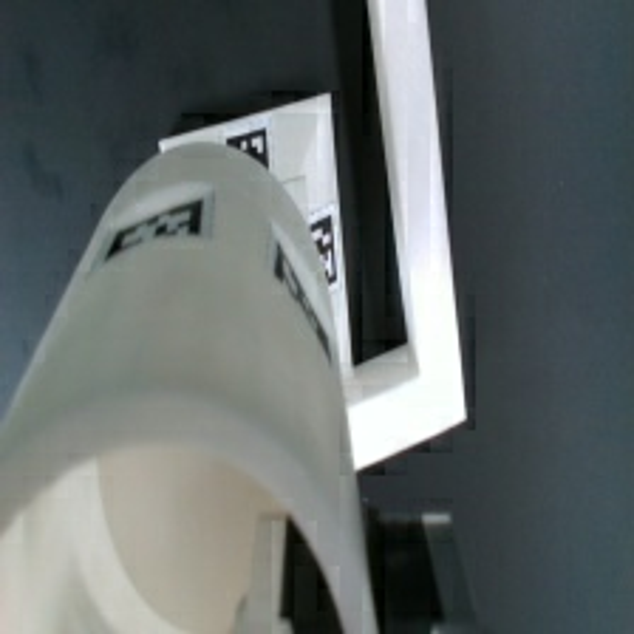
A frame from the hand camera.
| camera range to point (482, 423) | 26.1 cm |
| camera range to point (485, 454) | 26.4 cm |
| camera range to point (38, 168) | 23.0 cm |
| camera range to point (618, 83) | 23.7 cm |
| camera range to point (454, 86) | 23.4 cm |
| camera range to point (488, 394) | 25.9 cm |
